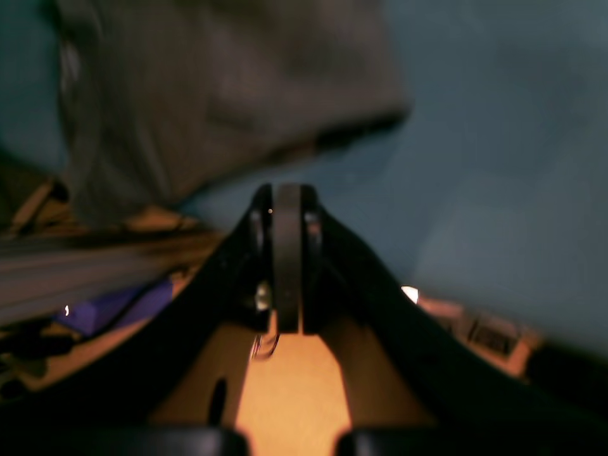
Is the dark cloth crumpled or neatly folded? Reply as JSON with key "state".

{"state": "crumpled"}

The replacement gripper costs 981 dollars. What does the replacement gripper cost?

981 dollars

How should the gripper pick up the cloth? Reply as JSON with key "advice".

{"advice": "Pinch a loose edge or fold of the cloth, then lift slowly."}

The surface at <44, 278> is how far from the camera? Answer in m.

0.314

What depth does the camera see the T-shirt located at <204, 95> at? Answer in m.

0.218

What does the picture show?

A blurry, dim view past a dark gripper of a crumpled dark cloth on a blue-grey surface, with an orange-tan area and other items below.

Measure the straight-line distance from the T-shirt located at <204, 95> to the surface at <44, 278>. Answer in m.

0.242

